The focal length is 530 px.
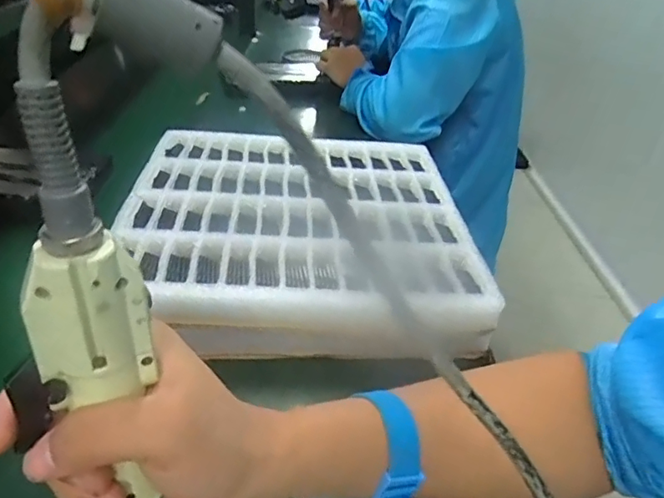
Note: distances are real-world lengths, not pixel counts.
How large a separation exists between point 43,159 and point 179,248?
0.303 m

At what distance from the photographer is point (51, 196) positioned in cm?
17.8

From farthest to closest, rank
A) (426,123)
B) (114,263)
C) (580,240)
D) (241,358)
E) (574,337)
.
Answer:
(580,240), (574,337), (426,123), (241,358), (114,263)

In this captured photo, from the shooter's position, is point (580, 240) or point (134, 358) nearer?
point (134, 358)

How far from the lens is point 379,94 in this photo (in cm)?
81.0

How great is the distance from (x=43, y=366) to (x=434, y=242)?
0.369 meters

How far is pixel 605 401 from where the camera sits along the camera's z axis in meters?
0.320

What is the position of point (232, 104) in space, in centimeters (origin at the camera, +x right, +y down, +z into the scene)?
(-17.1, -24.8, 91.1)

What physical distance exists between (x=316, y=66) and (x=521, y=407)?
2.671 feet

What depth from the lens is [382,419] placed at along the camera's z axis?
11.65 inches

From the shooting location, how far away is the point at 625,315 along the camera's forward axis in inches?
69.81

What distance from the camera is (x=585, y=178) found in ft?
6.788

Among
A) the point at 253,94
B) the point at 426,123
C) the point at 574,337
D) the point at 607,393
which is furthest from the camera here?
the point at 574,337

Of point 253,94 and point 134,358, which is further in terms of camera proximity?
point 253,94

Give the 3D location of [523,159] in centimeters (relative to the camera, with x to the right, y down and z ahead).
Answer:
(83.6, -39.2, 231.2)

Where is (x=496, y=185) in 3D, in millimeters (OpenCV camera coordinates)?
(321, -123, 1031)

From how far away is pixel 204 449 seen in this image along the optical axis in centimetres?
22.2

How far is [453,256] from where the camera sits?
48.8cm

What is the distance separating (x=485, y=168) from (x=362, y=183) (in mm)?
496

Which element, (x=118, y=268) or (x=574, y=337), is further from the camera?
(x=574, y=337)

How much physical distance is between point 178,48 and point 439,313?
0.331 m

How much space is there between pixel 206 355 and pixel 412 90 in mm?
555

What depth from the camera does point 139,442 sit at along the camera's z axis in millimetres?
208
